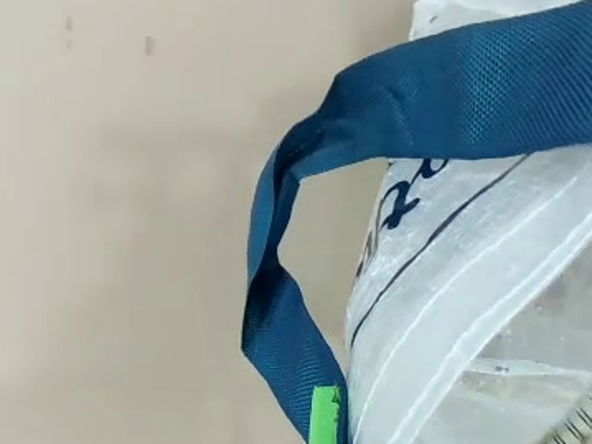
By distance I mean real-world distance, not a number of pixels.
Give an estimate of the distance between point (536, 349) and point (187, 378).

roughly 24.1 centimeters

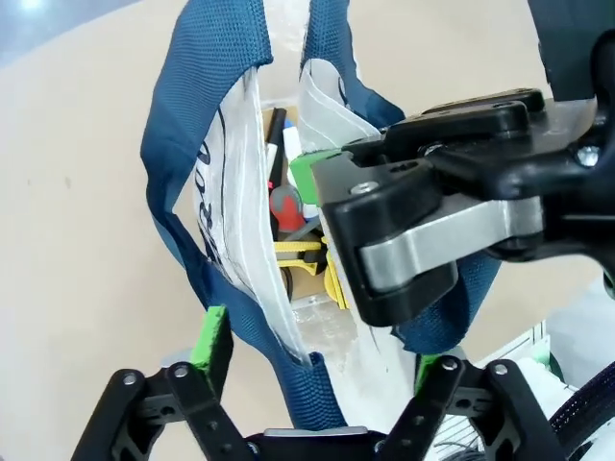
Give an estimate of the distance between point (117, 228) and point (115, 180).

roughly 5.3 centimeters

